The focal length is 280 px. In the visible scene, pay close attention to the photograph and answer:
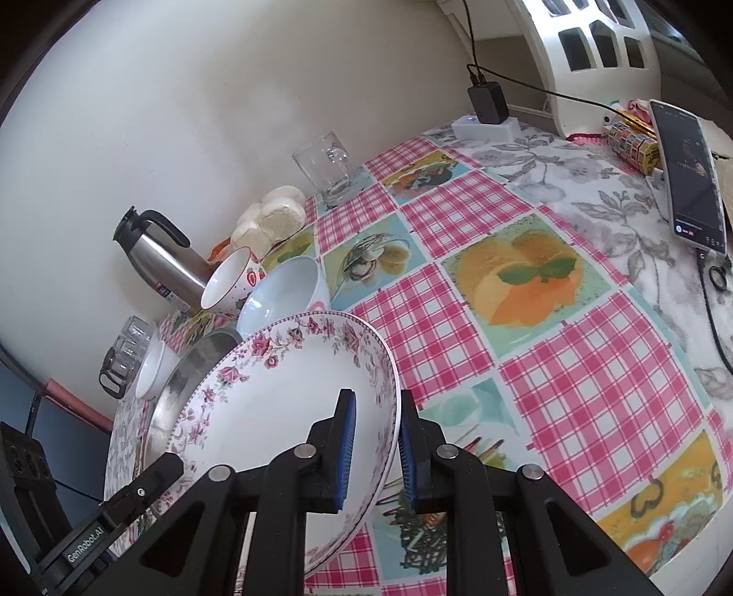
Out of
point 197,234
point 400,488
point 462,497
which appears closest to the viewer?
point 462,497

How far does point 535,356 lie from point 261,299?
0.914 feet

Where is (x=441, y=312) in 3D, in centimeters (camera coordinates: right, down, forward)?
(5.8, -0.8, 22.9)

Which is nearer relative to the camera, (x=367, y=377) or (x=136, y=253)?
(x=367, y=377)

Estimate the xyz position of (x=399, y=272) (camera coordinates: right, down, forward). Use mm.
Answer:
(28, -52, 281)

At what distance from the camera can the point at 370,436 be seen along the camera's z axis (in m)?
0.129

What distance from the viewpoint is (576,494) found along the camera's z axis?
4.26 inches

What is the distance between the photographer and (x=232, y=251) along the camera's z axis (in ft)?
1.640

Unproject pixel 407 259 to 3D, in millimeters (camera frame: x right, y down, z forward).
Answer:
(37, -66, 286)

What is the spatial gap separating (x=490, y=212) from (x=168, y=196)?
2.196ft

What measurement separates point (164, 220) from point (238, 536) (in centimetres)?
55.8

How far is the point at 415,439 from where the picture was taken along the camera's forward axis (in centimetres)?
8.4

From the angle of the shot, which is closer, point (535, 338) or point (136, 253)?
point (535, 338)

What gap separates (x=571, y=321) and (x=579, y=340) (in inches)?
0.66

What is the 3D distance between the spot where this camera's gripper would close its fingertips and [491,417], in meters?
0.088

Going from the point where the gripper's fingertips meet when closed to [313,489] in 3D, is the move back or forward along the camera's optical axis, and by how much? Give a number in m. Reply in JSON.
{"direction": "back", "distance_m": 0.063}

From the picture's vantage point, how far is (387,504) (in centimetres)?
16.1

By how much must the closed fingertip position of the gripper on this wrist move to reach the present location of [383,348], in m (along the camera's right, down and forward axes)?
(0.004, -0.024, 0.008)

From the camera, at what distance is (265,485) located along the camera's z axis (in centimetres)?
6.1

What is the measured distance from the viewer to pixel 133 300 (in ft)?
2.107

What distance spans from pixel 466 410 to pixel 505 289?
0.333 ft

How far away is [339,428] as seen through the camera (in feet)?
0.303

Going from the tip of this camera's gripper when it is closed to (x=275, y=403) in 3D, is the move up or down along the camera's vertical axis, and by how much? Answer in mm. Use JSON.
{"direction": "down", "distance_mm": 20}

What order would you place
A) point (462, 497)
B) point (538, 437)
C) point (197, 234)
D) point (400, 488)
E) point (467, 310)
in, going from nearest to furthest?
point (462, 497), point (538, 437), point (400, 488), point (467, 310), point (197, 234)

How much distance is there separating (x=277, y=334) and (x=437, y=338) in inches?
4.85

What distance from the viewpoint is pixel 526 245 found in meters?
0.220
